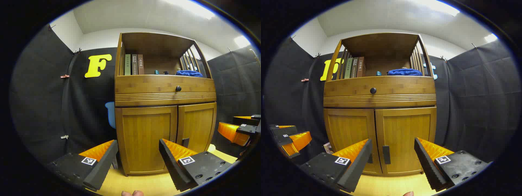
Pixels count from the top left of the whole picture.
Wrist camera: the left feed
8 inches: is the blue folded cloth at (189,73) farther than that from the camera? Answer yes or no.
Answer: yes
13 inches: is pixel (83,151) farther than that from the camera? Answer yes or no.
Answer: yes
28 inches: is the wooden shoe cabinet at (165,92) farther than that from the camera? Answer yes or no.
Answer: no
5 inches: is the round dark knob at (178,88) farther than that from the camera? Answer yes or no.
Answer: yes
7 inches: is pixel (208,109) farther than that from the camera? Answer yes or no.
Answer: yes
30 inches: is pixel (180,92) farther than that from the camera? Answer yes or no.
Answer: no
